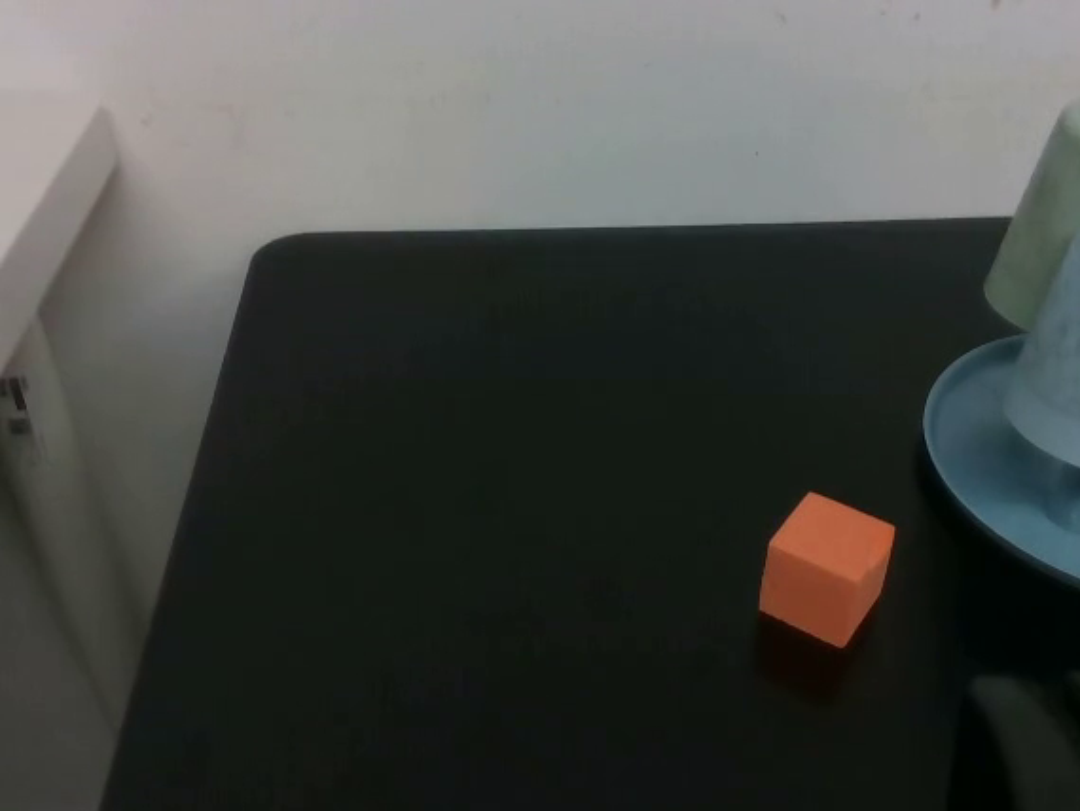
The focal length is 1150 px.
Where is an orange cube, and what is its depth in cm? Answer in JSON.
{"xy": [830, 569], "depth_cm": 42.4}
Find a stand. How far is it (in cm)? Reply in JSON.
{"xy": [984, 493], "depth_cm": 50.3}
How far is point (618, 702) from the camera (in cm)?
41.6
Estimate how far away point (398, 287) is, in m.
0.64
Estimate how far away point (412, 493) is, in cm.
50.3
